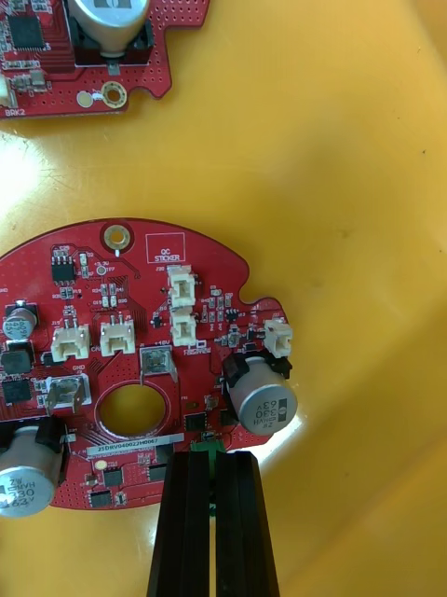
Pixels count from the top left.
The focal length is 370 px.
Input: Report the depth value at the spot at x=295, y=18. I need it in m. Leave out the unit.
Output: 0.098
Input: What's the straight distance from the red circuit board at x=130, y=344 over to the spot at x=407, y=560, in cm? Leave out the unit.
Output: 12.5
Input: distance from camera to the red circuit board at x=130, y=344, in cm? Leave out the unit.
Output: 9.0
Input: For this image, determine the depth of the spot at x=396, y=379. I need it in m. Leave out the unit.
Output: 0.127
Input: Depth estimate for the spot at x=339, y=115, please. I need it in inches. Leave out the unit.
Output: 4.2
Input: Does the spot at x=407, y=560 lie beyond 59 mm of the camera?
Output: yes
